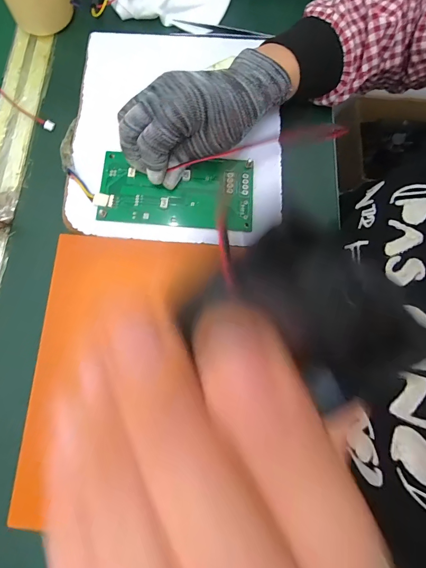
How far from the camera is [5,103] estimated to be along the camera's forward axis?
0.288 meters

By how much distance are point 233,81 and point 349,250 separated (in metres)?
0.158

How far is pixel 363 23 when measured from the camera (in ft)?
0.840

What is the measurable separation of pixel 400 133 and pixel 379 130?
5.3cm

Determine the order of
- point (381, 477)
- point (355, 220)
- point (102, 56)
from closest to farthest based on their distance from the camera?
point (381, 477) < point (355, 220) < point (102, 56)

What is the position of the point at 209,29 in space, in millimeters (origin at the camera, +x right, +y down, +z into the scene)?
(-3, -271, 300)

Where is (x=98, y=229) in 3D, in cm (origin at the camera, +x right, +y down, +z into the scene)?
(-10.0, -5.3, 28.2)

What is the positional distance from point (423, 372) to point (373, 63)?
0.238 m

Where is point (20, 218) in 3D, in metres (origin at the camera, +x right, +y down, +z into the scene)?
(-0.184, -0.066, 0.300)

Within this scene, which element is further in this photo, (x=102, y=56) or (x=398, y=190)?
(x=102, y=56)

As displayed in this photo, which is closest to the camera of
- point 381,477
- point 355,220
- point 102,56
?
point 381,477

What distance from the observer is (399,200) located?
0.241m

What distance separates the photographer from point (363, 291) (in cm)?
25.5

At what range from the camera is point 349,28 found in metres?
0.253

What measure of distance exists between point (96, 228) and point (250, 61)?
192mm

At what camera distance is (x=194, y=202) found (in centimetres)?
28.8

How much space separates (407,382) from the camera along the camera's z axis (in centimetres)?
22.9

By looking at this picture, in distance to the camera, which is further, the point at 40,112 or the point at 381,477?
the point at 40,112

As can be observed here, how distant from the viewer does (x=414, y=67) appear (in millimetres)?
280

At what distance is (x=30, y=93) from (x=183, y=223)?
218 mm

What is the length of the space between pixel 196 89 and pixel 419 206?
16.7 centimetres

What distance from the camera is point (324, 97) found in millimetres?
293

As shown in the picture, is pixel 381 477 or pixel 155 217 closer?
pixel 381 477
